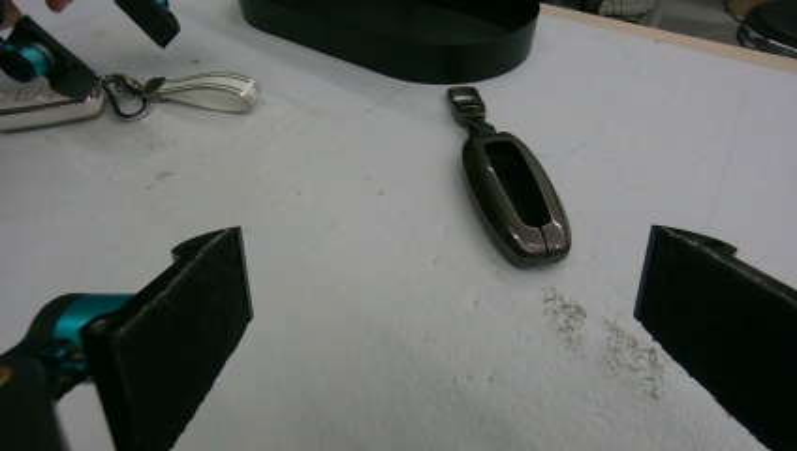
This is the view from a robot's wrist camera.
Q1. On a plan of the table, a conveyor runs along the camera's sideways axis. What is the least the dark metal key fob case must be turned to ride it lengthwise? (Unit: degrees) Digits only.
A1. 82

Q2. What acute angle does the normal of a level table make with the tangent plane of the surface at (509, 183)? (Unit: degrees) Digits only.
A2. 80

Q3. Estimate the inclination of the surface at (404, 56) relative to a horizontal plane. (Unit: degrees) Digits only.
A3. 86

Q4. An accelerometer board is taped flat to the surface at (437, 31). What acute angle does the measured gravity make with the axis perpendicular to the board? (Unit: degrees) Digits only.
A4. 0

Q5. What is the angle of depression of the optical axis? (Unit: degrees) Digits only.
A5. 47

